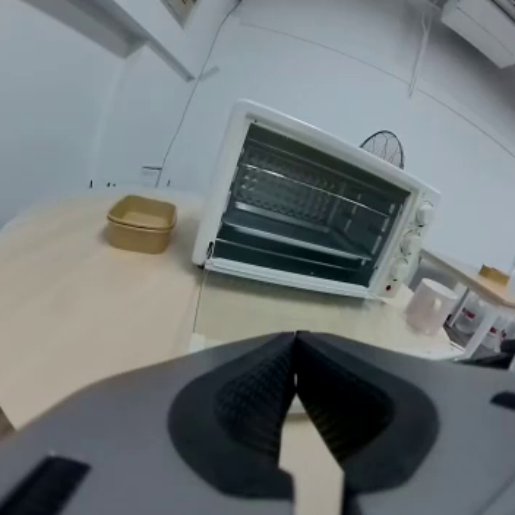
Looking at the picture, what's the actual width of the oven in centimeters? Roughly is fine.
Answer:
Best guess: 25 centimeters.
